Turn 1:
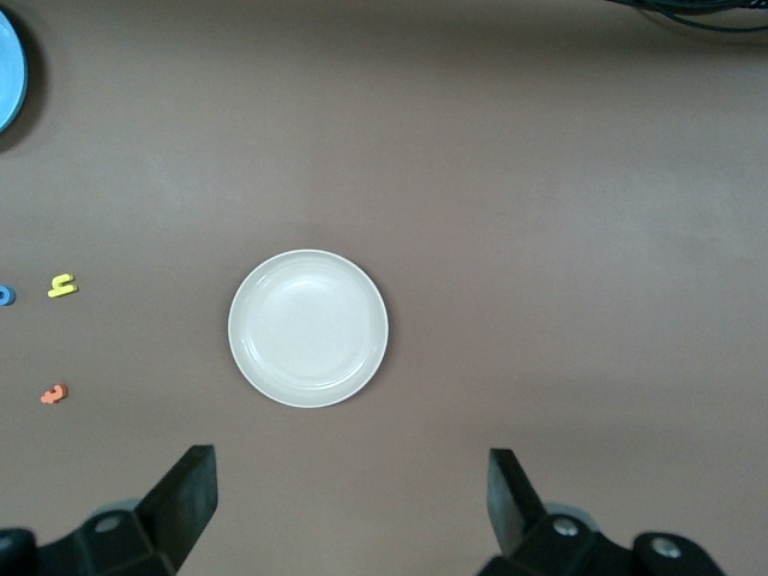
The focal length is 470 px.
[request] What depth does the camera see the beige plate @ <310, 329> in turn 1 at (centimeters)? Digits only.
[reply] 60.0
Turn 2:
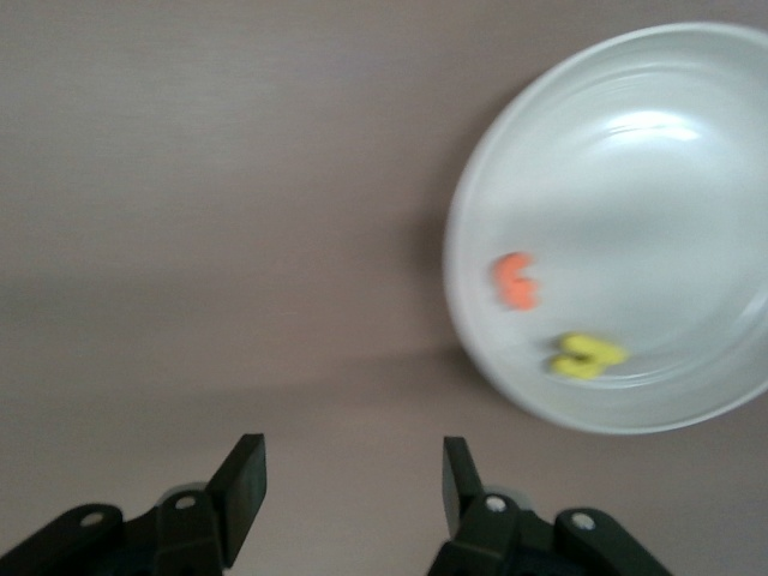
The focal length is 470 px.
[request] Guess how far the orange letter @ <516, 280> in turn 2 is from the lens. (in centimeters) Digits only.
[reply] 24.7
